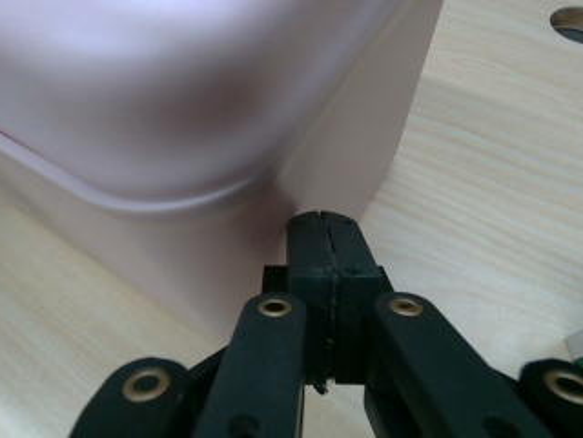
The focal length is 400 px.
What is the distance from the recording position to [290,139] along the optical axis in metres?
0.078

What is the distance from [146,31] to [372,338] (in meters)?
0.065

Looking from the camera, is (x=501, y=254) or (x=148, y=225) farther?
(x=501, y=254)

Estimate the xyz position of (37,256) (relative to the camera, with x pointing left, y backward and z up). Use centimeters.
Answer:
(13.4, -20.4, -2.0)

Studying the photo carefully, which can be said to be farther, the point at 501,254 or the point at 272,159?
the point at 501,254

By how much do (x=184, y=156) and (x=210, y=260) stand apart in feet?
0.106

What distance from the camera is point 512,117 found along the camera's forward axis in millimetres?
248

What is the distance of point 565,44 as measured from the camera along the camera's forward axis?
0.938ft

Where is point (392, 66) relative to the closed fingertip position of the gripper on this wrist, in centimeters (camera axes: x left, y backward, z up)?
(-2.6, -1.5, 5.5)

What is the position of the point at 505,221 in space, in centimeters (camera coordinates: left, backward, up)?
(-11.2, -20.8, -0.1)

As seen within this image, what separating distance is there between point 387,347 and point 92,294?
0.560ft

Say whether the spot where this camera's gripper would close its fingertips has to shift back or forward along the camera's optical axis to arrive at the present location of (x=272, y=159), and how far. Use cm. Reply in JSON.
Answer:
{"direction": "back", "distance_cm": 3.6}

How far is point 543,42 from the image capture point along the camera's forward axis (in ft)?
0.944

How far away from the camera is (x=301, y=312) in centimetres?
7.0

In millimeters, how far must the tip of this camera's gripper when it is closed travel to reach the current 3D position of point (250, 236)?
26

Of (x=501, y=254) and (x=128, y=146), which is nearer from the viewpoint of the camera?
(x=128, y=146)

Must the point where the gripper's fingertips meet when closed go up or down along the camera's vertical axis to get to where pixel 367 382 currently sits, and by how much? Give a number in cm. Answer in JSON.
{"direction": "down", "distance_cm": 2.7}

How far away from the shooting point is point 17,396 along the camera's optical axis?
168mm

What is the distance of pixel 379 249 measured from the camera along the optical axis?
7.93 inches

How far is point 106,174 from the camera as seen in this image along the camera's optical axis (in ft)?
0.244

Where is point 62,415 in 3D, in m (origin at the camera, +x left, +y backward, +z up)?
(0.096, -0.164, -0.083)

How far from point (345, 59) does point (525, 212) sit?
0.569ft

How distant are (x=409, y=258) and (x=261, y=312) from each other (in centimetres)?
14.4

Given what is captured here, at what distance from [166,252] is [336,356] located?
45 mm

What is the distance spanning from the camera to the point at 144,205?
7.6 cm
